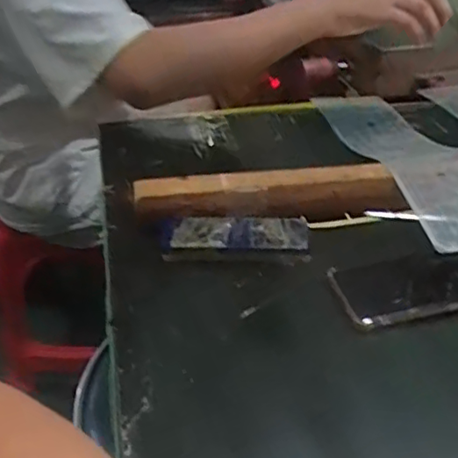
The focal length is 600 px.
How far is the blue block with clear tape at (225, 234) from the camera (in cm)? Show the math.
Opposite edges: (160, 234), (308, 234)
Physical size ~ 14.7 cm
Size in the image = 308 - 160 = 148 px
Depth = focal length * physical size / size in the image = 600 * 14.7 / 148 = 59.6 cm
